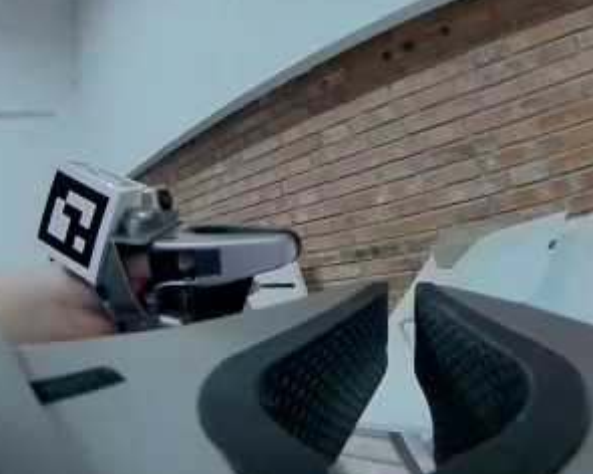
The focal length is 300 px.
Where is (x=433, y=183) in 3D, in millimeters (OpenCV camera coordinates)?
(381, -139, 792)

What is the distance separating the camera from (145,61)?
4.416ft

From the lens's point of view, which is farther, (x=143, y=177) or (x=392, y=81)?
(x=143, y=177)

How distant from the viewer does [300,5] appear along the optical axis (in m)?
0.724

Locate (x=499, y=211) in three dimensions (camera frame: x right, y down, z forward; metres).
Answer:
(0.535, -0.041, 0.698)

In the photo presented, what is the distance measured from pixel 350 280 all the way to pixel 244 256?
0.909m

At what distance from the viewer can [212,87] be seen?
41.75 inches

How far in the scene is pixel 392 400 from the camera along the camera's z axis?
453 mm

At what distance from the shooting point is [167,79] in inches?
48.88

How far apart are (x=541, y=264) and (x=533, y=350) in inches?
16.75

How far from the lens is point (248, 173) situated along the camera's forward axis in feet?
4.160

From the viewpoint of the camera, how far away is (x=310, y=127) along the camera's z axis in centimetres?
100.0

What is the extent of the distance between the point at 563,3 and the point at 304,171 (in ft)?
3.176

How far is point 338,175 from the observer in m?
0.989

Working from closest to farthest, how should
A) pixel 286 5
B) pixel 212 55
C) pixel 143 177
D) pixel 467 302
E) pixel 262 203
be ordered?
1. pixel 467 302
2. pixel 286 5
3. pixel 212 55
4. pixel 262 203
5. pixel 143 177

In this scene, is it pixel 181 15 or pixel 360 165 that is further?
pixel 181 15

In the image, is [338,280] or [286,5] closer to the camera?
[286,5]

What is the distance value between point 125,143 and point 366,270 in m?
1.483

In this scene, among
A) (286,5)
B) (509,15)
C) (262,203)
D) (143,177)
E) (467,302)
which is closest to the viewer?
(467,302)

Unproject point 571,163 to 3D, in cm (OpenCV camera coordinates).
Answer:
(66.8, -14.1, 53.0)

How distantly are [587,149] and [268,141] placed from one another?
1.060 meters

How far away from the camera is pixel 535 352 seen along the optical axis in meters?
0.060

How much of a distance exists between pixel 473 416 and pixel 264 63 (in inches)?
39.32
